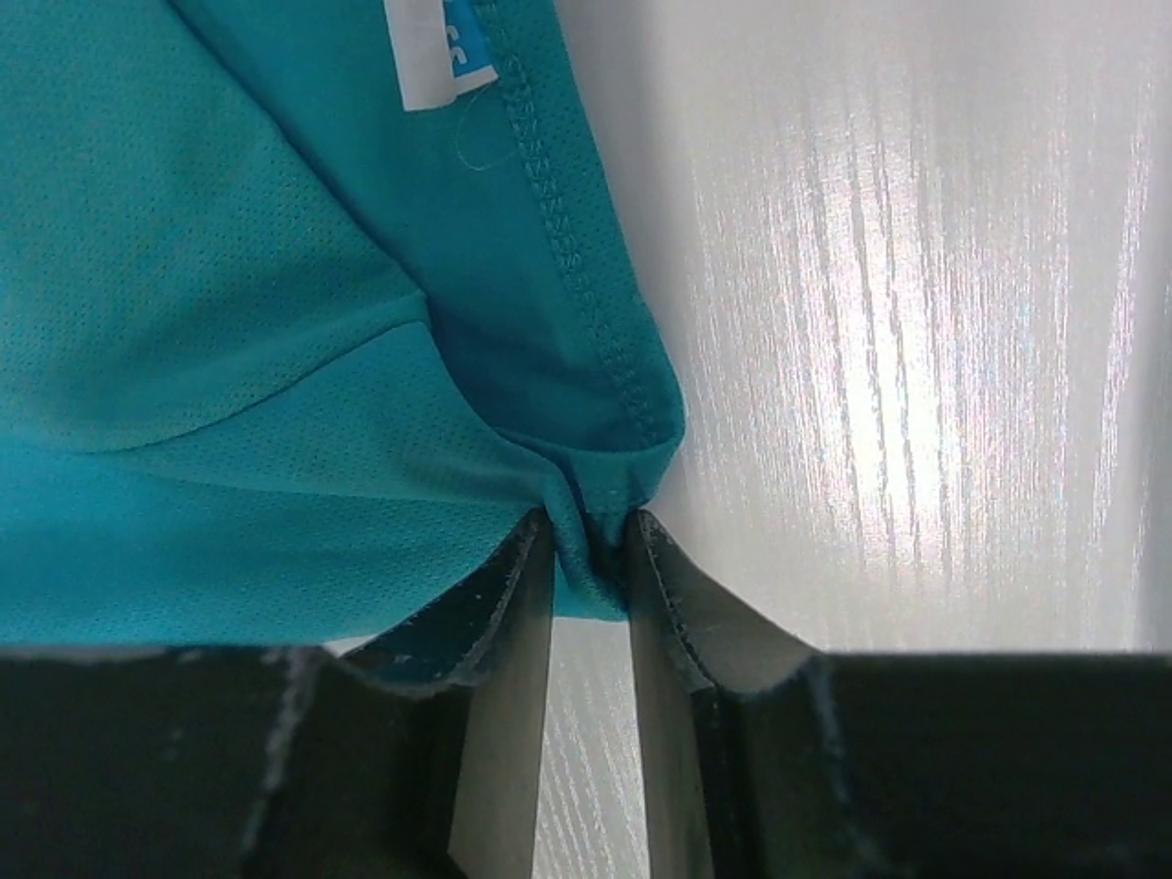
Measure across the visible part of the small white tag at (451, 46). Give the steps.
Real span: about 1.4 cm
Edge pixels: (394, 57), (483, 41)
Apparent span = sqrt((483 - 394)^2 + (57 - 41)^2) = 90 px
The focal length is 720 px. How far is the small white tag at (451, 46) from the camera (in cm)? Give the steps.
Depth = focal length * real span / apparent span = 720 * 1.4 / 90 = 11.2 cm
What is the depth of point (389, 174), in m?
0.132
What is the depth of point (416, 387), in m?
0.145
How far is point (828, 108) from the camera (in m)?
0.126
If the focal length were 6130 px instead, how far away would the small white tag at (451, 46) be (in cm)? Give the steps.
Depth = focal length * real span / apparent span = 6130 * 1.4 / 90 = 95.4 cm
